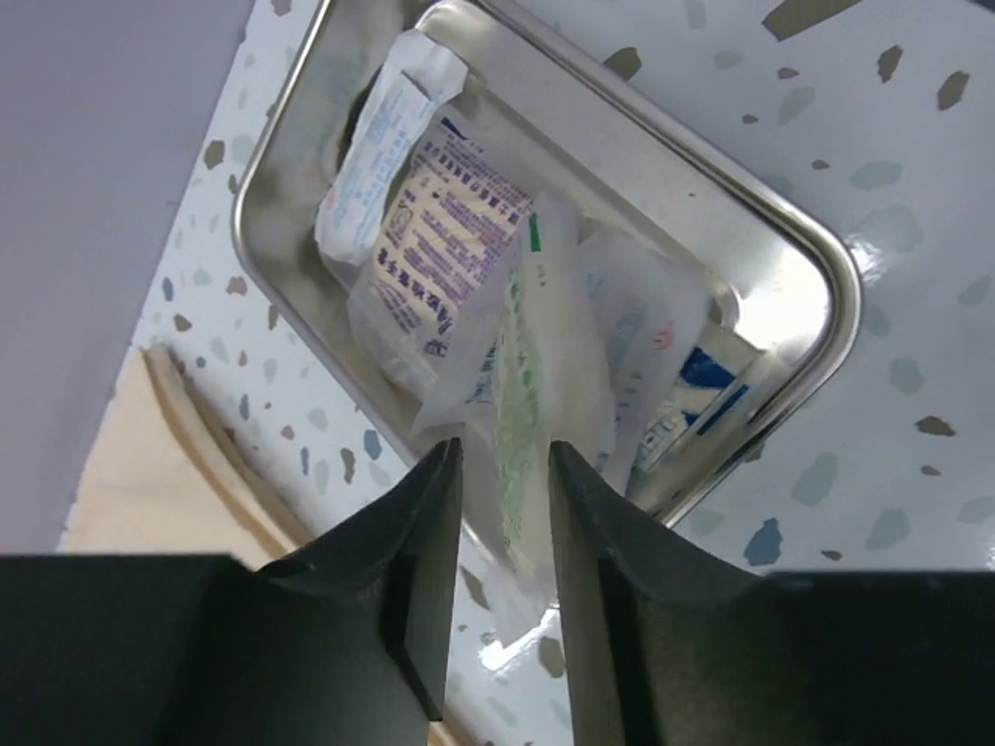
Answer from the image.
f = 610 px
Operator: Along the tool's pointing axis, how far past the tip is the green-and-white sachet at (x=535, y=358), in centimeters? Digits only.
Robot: 3.2
